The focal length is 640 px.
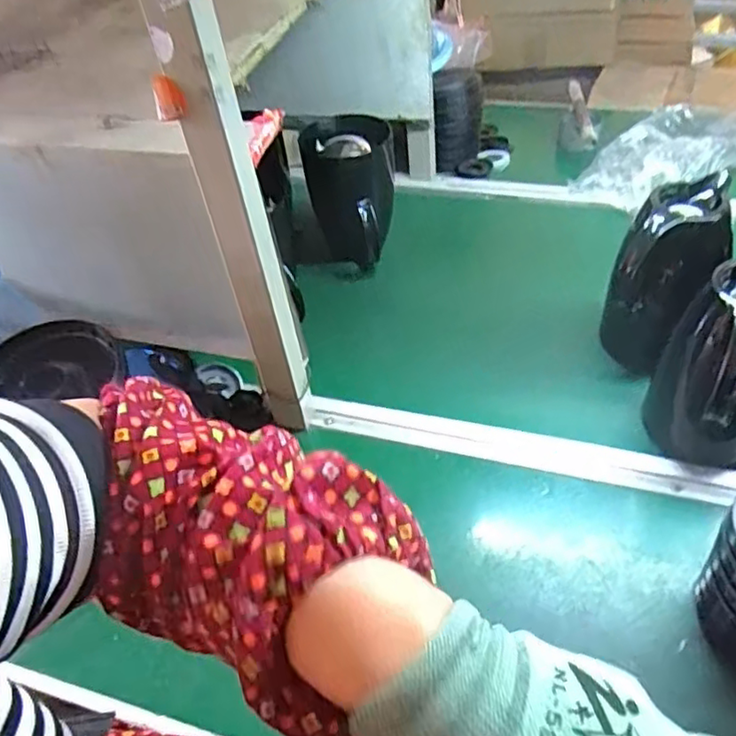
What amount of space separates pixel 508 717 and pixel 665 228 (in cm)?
57.1

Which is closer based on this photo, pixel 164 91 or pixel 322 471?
pixel 322 471

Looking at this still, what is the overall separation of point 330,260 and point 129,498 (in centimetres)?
74.0

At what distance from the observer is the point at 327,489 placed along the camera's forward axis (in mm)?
268

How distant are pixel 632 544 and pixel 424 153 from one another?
757mm

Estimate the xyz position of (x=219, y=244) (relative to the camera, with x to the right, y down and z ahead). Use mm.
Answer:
(-149, -125, 647)

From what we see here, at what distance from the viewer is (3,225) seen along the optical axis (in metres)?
0.708

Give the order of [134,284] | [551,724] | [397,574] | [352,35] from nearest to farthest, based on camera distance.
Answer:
[551,724], [397,574], [134,284], [352,35]

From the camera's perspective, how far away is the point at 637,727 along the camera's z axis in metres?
0.208

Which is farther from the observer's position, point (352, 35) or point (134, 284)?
point (352, 35)

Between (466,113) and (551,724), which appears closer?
(551,724)

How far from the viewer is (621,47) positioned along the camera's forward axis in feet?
5.478

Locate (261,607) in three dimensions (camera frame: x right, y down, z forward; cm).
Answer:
(-3.9, 8.8, 23.7)

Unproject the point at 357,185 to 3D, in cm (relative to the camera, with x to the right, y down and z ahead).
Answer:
(-1.4, -24.9, 87.2)

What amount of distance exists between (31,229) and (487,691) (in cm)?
68.6

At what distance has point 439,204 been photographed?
3.567 ft

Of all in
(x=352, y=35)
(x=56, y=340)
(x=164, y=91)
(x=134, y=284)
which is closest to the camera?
(x=164, y=91)

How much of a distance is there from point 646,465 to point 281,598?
1.741ft

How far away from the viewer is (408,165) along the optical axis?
3.696ft

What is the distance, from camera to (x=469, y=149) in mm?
1175

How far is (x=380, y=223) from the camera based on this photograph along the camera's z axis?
929 millimetres

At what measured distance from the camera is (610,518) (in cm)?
62.7

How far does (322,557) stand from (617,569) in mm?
443
